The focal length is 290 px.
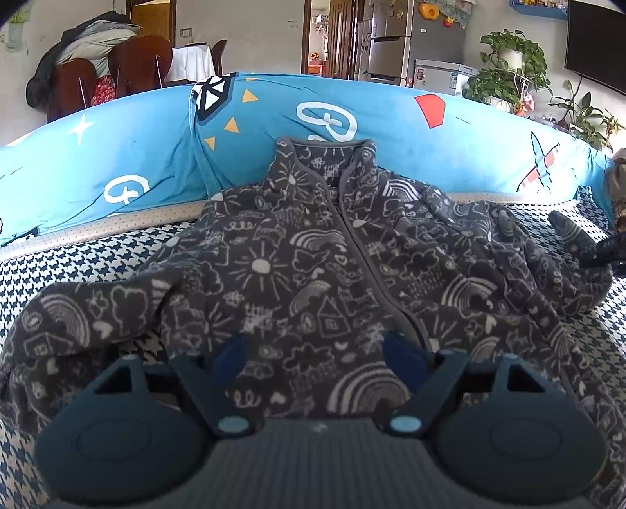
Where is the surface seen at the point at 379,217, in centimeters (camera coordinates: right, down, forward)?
(7.2, -6.3, 33.9)

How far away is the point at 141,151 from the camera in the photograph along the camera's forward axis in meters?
0.311

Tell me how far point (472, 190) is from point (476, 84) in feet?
4.597

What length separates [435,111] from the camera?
1.256 feet

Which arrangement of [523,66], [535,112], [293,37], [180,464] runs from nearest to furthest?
[180,464] → [523,66] → [535,112] → [293,37]

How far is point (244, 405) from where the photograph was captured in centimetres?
16.2

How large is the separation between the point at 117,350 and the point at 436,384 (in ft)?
0.714

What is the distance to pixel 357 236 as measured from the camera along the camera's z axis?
308mm

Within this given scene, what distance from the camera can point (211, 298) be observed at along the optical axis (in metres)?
0.216

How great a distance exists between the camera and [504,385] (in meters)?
0.067

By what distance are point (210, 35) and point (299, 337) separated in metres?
4.159

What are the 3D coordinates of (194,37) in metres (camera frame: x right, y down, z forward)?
(-1.608, -3.004, 2.609)

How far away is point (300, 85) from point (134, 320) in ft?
1.132

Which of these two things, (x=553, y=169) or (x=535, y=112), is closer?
(x=553, y=169)

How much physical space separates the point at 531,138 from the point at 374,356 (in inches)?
22.49

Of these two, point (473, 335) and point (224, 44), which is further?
point (224, 44)

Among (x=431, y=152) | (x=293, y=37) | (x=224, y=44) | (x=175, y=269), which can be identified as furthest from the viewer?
(x=293, y=37)

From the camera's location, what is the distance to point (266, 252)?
26.2cm

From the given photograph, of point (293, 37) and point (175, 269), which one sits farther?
point (293, 37)

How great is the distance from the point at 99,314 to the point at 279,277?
0.148m

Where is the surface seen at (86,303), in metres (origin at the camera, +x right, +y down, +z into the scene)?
(-0.151, 0.021, 0.144)

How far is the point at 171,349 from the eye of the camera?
17.0 cm

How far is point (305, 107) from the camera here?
0.343 metres
